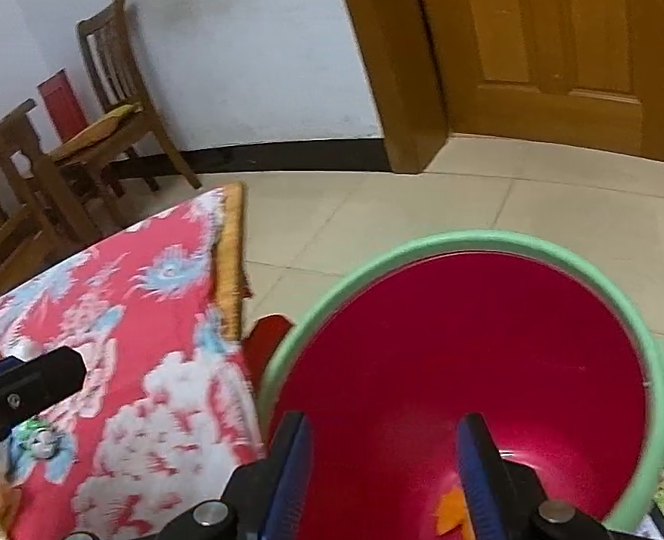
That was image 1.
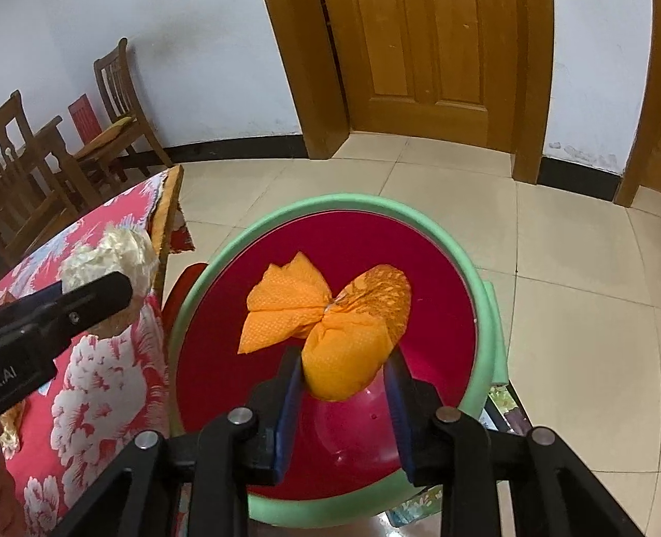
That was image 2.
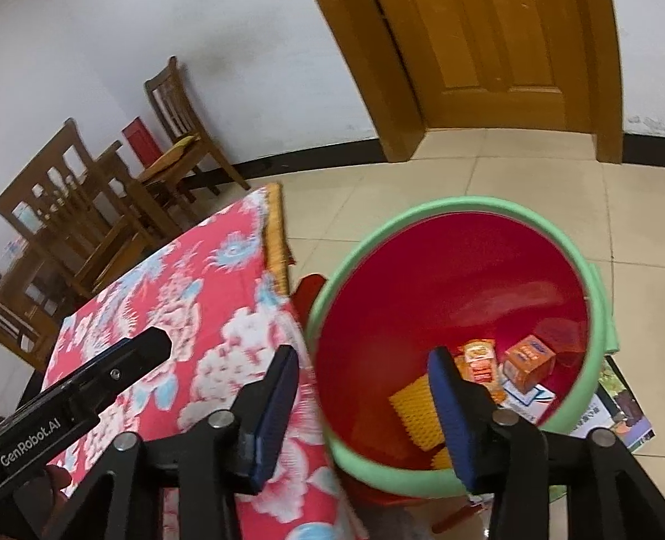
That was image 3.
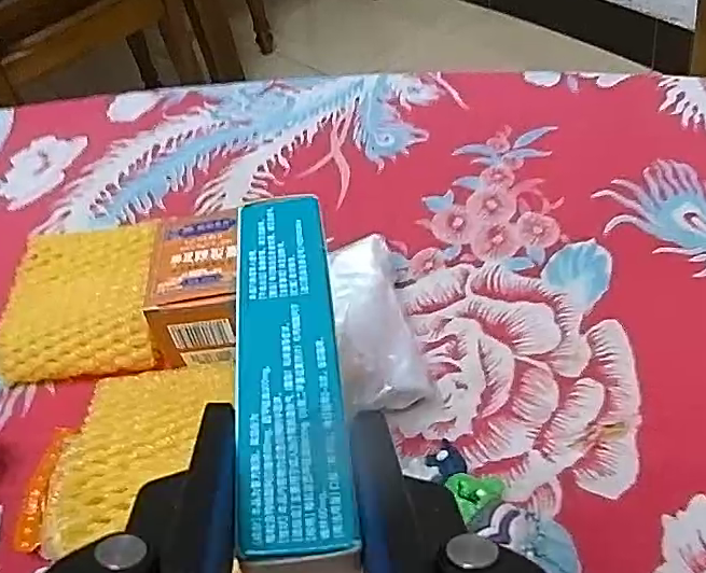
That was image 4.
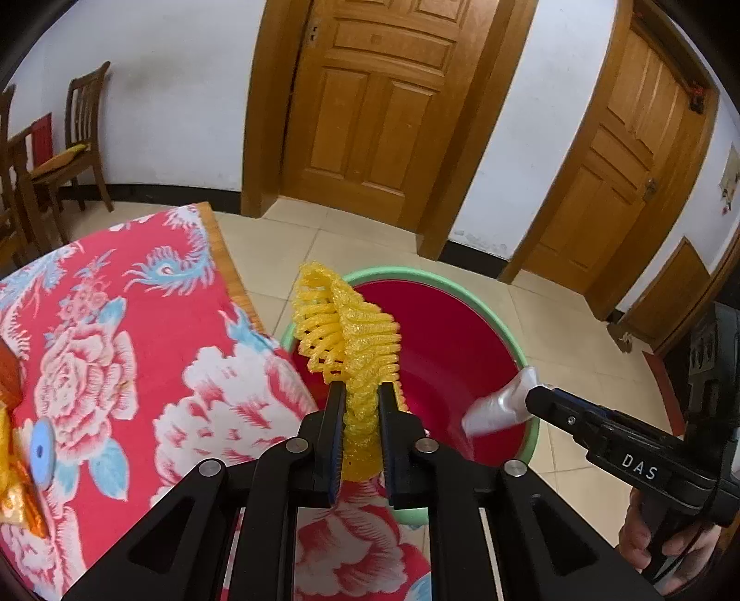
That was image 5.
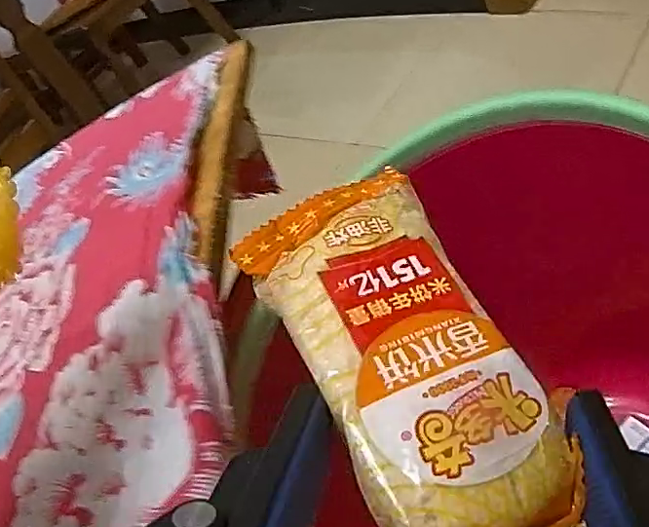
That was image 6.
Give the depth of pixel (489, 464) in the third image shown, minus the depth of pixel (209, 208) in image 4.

-264 millimeters

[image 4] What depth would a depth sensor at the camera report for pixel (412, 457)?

218 millimeters

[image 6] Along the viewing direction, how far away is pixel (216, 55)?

439 millimeters

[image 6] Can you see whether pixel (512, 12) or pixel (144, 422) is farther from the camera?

pixel (512, 12)

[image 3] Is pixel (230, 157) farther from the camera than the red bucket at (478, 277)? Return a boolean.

true

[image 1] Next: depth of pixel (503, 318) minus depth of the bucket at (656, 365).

136 millimeters

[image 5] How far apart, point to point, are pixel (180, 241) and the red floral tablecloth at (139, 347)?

133 millimeters

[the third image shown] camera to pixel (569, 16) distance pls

704 millimeters

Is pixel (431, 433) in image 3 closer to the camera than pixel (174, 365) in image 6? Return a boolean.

false

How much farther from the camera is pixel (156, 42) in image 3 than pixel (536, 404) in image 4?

1202 millimeters

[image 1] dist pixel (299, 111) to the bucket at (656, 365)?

1508 millimeters

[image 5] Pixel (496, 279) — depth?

1370 millimeters

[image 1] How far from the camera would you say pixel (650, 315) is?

784 millimeters

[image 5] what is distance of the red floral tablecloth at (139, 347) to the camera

158 millimeters

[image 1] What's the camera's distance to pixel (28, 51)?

2076 millimeters

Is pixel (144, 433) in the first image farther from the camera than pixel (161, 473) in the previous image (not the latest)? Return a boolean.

true

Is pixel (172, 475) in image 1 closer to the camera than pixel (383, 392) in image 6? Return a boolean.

false

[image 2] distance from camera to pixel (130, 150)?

1746 millimeters

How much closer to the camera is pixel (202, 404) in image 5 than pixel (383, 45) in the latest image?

1315 millimeters

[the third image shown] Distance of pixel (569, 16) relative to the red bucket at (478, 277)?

1161 millimeters

